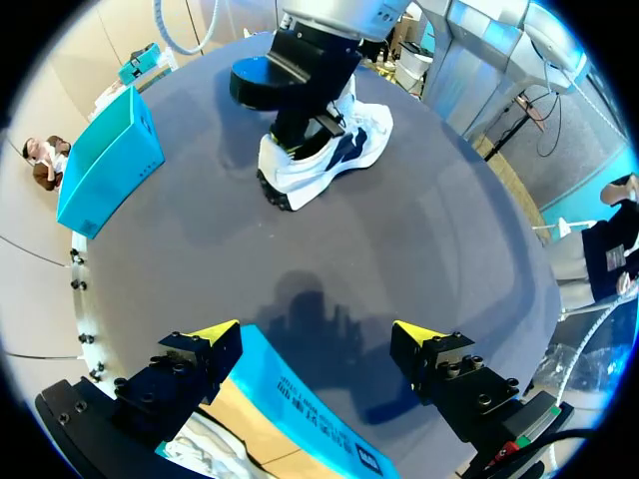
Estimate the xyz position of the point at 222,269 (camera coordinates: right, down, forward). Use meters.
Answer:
(-0.149, 0.040, 0.304)

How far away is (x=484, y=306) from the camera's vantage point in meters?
0.30

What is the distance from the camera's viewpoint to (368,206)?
1.120ft

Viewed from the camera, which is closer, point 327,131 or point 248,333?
point 327,131

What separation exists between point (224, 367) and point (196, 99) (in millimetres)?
676

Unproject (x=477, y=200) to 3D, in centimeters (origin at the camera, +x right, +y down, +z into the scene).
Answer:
(35.1, -9.7, 35.9)

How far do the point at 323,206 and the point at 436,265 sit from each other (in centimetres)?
21.6

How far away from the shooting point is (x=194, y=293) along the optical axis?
0.29 meters

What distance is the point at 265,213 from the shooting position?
13.08 inches

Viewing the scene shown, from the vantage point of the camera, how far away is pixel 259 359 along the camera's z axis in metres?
0.21

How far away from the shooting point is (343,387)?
25.9cm

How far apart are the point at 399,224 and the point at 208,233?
1.054 ft

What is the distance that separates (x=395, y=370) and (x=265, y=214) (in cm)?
32.5

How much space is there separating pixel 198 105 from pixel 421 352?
674 millimetres

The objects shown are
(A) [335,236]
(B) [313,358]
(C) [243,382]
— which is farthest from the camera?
(A) [335,236]

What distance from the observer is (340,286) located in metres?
0.30

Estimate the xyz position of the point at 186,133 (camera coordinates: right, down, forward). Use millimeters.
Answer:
(-322, -271, 390)

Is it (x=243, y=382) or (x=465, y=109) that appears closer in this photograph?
(x=243, y=382)

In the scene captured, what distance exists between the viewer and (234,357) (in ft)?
0.32

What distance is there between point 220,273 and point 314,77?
0.29 m

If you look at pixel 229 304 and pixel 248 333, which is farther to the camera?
pixel 229 304

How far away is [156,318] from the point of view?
27.3 centimetres

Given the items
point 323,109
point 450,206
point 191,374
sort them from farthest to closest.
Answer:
point 450,206 → point 323,109 → point 191,374
